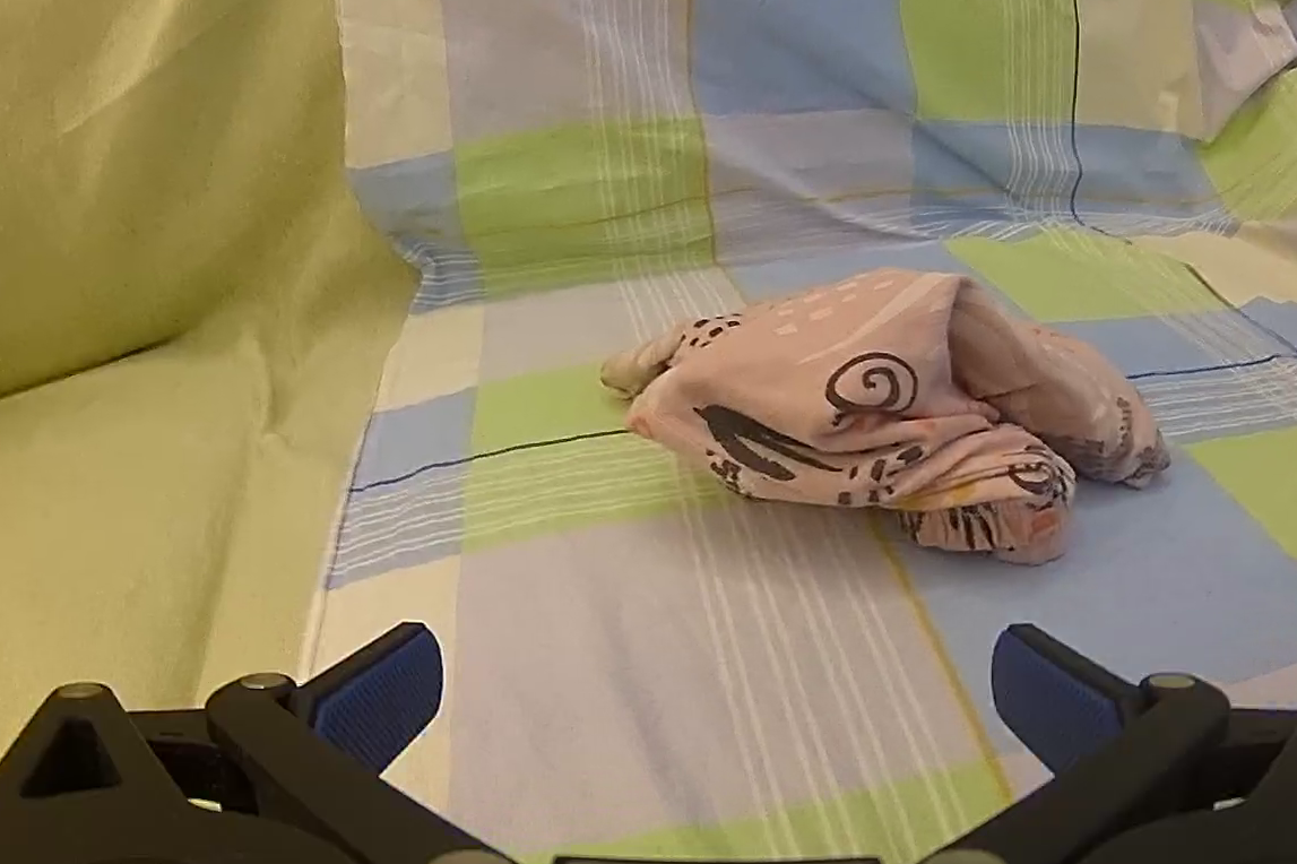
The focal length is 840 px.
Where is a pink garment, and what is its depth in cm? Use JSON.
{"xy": [893, 391], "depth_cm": 27.6}
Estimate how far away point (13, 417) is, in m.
0.500
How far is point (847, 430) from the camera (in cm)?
27.7
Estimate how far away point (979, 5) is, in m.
0.576
